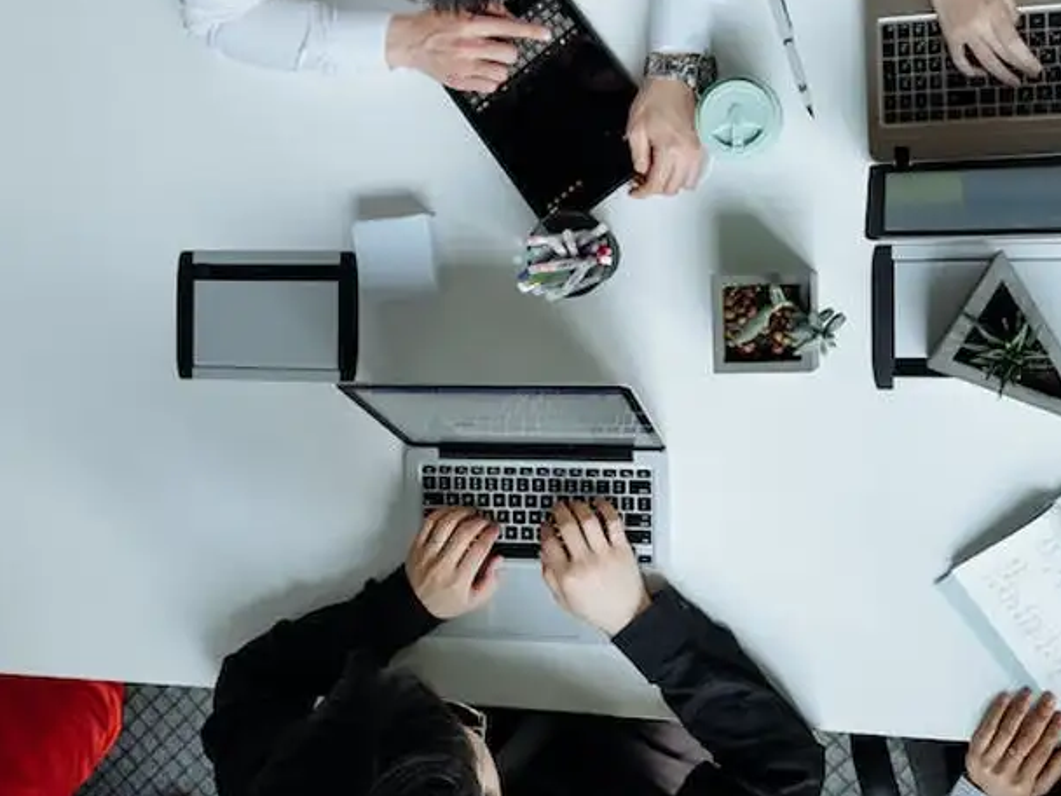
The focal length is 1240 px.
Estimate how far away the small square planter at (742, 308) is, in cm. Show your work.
Opposite edges: (711, 304), (817, 304)
Real size: about 10.0 cm
Size in pixels = 817 - 711 = 106 px
Distance from the camera = focal length * real size / size in pixels = 1240 * 10.0 / 106 = 117.0 cm
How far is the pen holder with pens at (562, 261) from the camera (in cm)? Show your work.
Opposite edges: (519, 258), (620, 258)
Real size: about 9.6 cm
Size in pixels = 620 - 519 = 101 px
Distance from the camera = focal length * real size / size in pixels = 1240 * 9.6 / 101 = 117.9 cm
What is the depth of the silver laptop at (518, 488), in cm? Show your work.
Opposite edges: (340, 384), (662, 566)
Real size: about 36.7 cm
Size in pixels = sqrt((662 - 340)^2 + (566 - 384)^2) = 370 px
Distance from the camera = focal length * real size / size in pixels = 1240 * 36.7 / 370 = 123.0 cm
